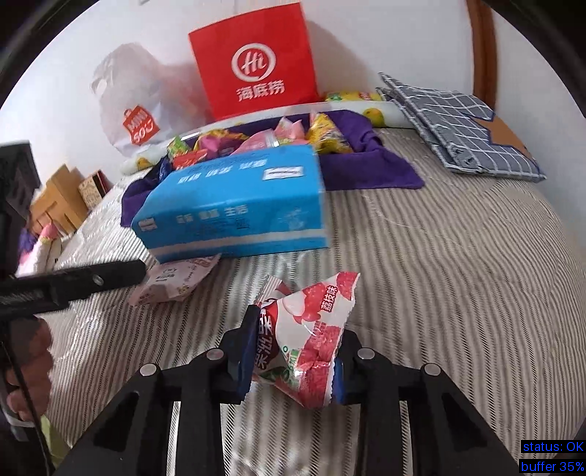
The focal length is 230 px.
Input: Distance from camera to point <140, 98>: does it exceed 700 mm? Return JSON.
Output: {"result": false}
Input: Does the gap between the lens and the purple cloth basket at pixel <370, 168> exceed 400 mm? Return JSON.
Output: {"result": false}
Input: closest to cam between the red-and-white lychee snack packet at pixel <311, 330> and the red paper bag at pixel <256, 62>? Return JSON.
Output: {"result": "red-and-white lychee snack packet"}
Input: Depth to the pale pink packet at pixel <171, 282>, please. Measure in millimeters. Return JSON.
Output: {"result_mm": 150}
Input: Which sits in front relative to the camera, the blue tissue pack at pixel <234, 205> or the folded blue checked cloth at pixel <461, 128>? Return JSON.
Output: {"result": "blue tissue pack"}
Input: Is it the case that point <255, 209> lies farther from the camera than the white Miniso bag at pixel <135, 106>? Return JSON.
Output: {"result": false}
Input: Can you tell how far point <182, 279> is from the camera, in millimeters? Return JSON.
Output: {"result_mm": 153}
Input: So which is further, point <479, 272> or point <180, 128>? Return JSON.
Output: {"result": "point <180, 128>"}
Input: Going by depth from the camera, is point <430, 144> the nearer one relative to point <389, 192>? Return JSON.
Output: {"result": false}
